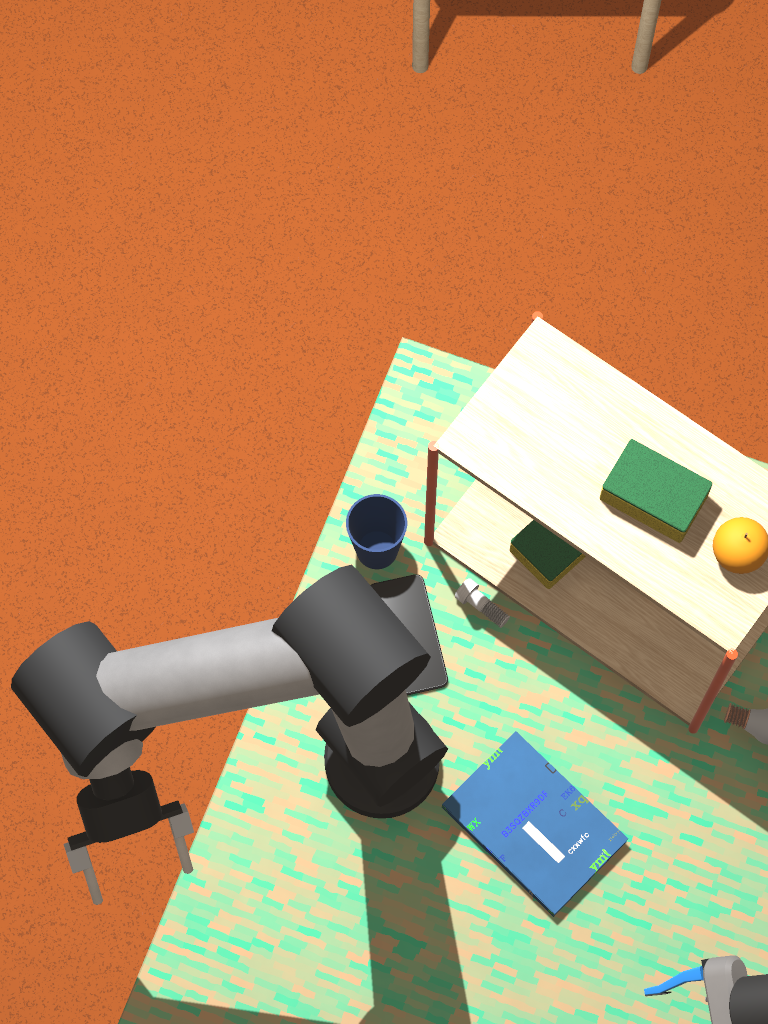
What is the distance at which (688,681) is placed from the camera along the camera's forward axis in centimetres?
269.8

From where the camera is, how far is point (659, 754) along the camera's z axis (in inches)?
105.49

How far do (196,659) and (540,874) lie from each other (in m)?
0.664

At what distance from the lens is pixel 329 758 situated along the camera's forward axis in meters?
2.643

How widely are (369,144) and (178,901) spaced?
5.265 feet

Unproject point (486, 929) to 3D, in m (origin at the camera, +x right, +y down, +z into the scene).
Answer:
(0.121, 0.493, 2.608)

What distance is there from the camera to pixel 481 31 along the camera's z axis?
151.64 inches

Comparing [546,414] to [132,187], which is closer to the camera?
[546,414]

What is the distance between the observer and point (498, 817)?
263.4cm

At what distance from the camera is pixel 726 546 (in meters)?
2.372

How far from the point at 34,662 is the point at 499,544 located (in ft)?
2.513

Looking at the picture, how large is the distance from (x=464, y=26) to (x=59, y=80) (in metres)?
0.711

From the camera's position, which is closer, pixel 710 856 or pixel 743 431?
pixel 710 856

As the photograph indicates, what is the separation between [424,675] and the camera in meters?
2.706

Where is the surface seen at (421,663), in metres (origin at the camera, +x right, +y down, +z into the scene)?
(0.036, 0.145, 2.115)

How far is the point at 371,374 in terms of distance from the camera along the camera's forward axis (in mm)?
3631

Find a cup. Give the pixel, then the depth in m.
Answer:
(376, 529), 2.769 m

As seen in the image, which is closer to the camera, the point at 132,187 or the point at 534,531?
the point at 534,531

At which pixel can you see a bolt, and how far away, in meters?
(480,602), 2.720 meters
